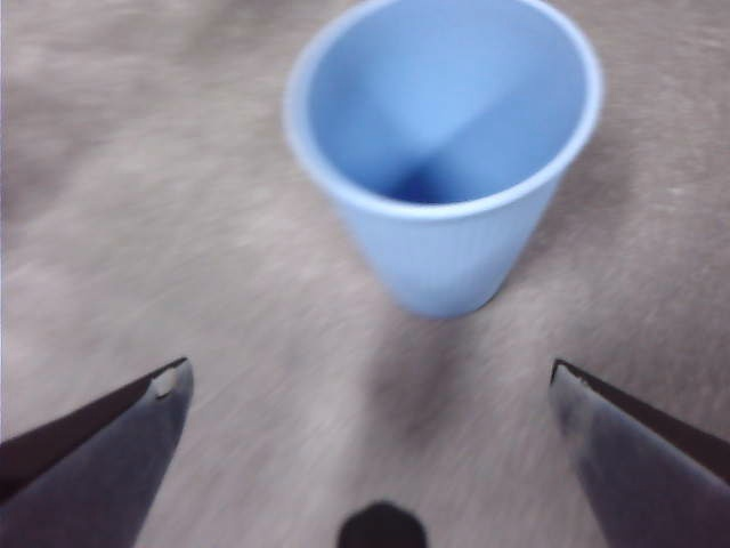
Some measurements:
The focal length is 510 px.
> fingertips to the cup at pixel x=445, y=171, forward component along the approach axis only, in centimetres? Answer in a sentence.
That'd be 9.9 cm.
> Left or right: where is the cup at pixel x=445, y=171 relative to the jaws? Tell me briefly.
My answer: right.
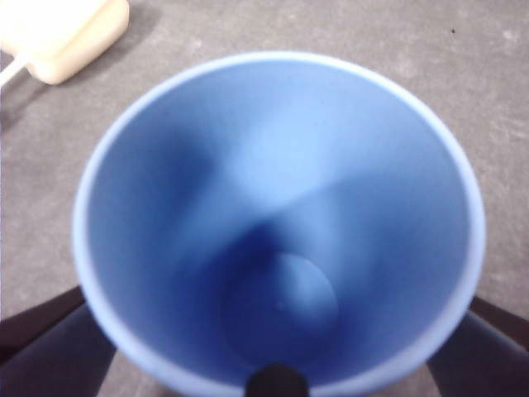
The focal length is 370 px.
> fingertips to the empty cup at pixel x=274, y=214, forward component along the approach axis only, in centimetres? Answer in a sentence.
That'd be 1.5 cm.
